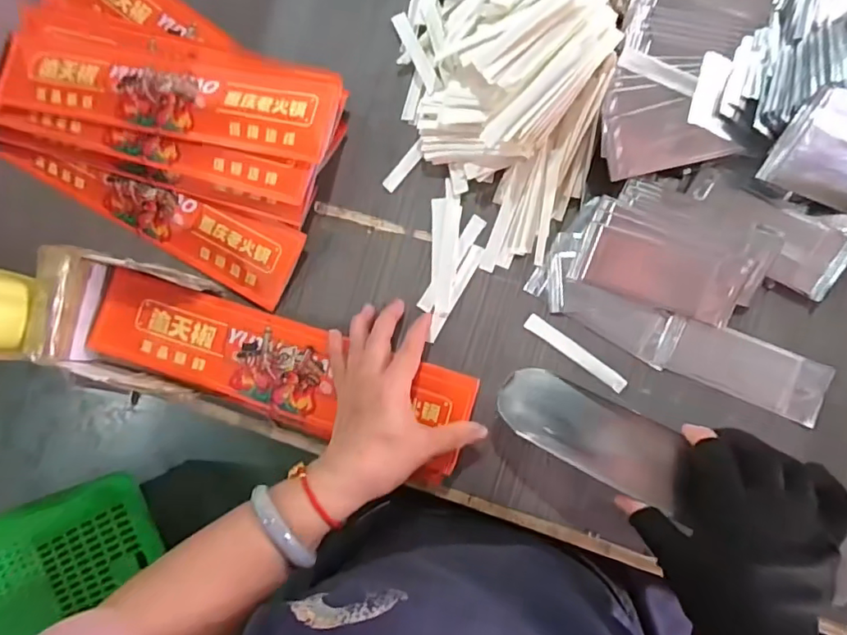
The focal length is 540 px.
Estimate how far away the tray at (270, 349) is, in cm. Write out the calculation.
Endpoints: (34, 273), (471, 416)
Real span ≈ 39.0 cm
Apparent span = sqrt((471 - 34)^2 + (416 - 273)^2) = 460 px
Depth = focal length * real span / apparent span = 540 * 39.0 / 460 = 45.8 cm
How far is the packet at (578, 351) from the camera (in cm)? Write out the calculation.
Endpoints: (527, 319), (625, 388)
Real span ≈ 9.8 cm
Apparent span = sqrt((625 - 527)^2 + (388 - 319)^2) = 120 px
Depth = focal length * real span / apparent span = 540 * 9.8 / 120 = 44.1 cm
